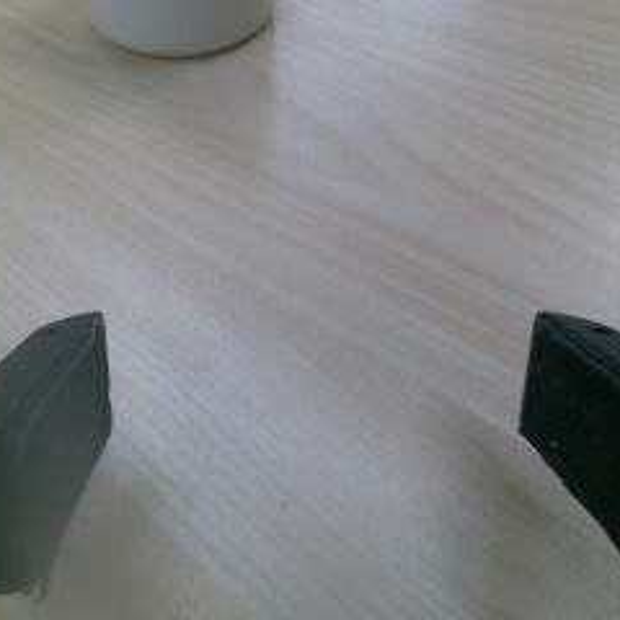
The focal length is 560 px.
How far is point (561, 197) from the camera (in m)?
0.15
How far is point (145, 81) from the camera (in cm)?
18.8
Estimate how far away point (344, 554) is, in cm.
10.2
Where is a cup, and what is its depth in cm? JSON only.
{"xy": [171, 29], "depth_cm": 18.3}
